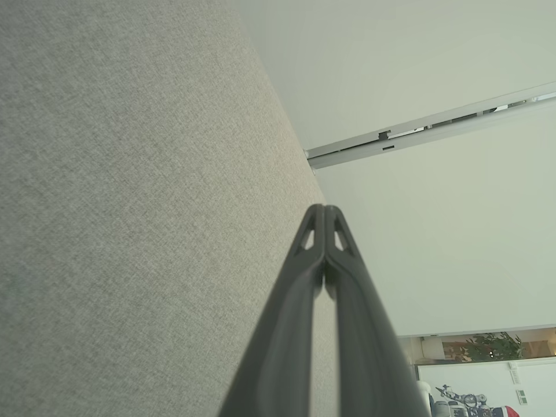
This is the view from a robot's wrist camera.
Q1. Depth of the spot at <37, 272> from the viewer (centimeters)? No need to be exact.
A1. About 14 centimeters.

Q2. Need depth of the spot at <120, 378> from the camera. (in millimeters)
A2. About 167 millimeters.

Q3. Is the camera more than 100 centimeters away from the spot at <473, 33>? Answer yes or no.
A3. No.

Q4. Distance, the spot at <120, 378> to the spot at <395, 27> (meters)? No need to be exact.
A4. About 0.79 meters.

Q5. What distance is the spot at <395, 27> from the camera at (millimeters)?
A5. About 624 millimeters.

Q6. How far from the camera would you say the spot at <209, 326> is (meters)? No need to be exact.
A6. About 0.22 meters.

